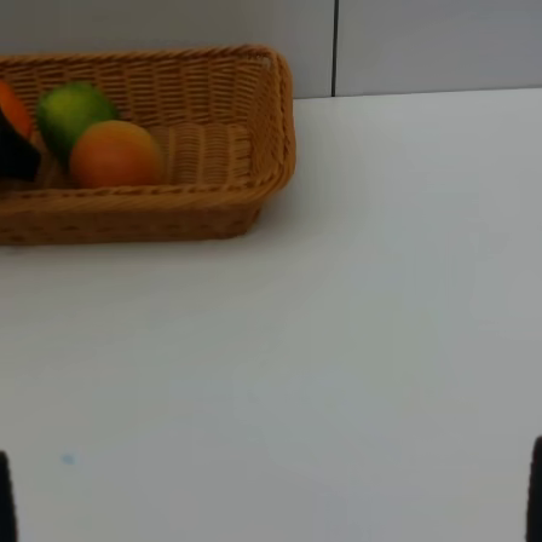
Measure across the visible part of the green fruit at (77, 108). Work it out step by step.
True size ~ 5.7 cm
Edge pixels: (45, 139), (98, 90)
Apparent size = sqrt((98 - 45)**2 + (139 - 90)**2) = 72 px
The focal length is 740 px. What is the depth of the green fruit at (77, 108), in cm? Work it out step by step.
Depth = focal length * true size / apparent size = 740 * 5.7 / 72 = 58.6 cm
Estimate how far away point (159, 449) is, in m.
0.431
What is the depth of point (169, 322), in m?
0.497
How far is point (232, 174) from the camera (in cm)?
59.1
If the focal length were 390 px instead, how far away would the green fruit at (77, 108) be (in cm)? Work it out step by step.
Depth = focal length * true size / apparent size = 390 * 5.7 / 72 = 30.9 cm
